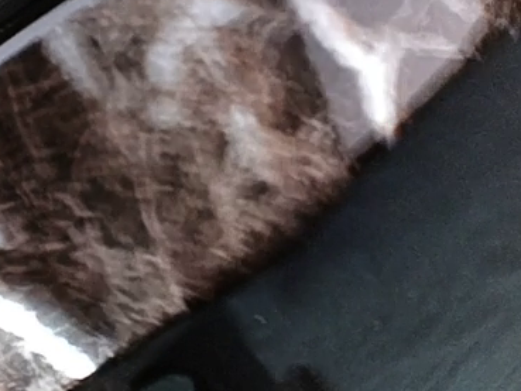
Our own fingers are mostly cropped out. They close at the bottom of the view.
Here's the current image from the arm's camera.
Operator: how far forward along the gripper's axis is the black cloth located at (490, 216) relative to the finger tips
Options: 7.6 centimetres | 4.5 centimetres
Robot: 4.5 centimetres
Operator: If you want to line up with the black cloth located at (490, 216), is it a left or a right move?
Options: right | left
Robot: right
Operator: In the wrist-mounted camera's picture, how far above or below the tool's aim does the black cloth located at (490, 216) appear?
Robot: 1.2 centimetres up
